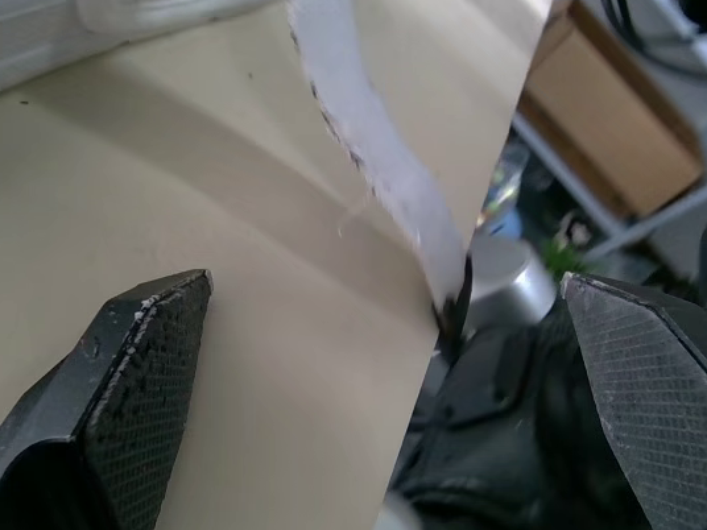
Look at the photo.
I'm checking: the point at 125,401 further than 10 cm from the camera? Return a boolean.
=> false
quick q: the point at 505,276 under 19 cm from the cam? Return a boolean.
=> false
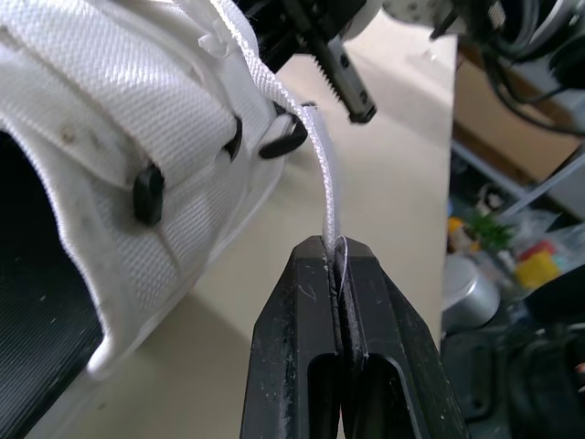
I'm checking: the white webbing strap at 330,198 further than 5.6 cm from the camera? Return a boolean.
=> true
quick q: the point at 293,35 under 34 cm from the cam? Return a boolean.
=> true
